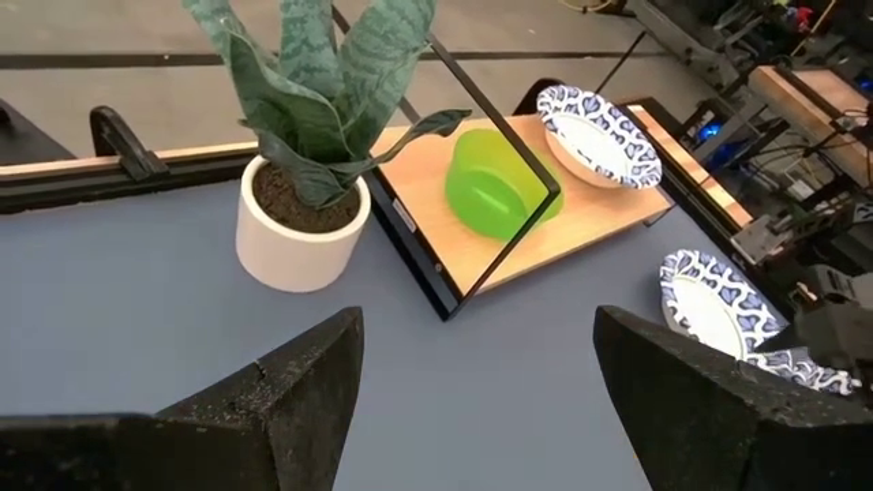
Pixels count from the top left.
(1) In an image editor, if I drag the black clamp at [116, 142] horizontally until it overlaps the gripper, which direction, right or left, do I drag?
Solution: right
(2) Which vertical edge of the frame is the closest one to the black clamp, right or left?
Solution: left
